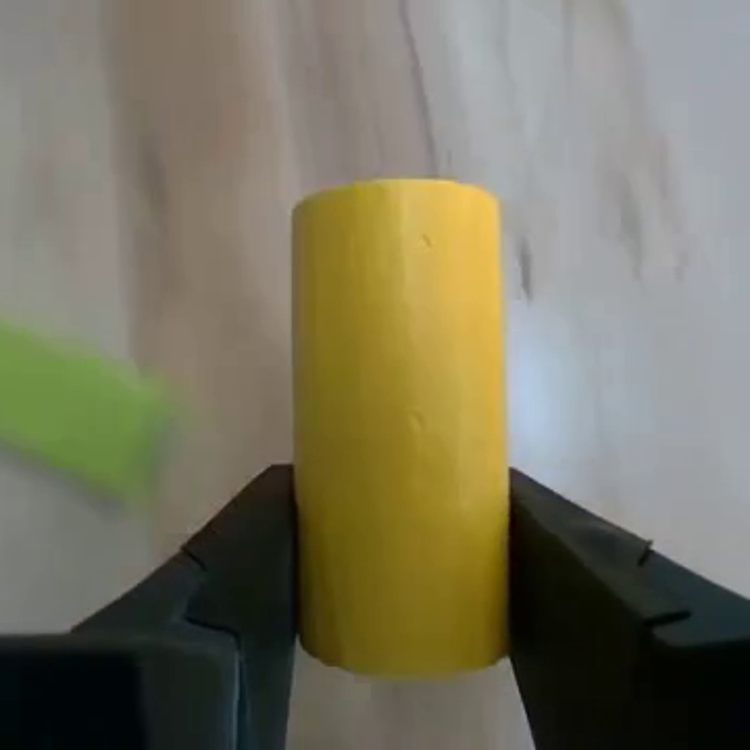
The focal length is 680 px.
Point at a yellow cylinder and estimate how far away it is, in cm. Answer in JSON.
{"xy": [396, 238], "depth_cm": 8.4}
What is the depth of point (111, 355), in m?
0.156
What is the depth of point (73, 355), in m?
0.156
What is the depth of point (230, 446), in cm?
15.2
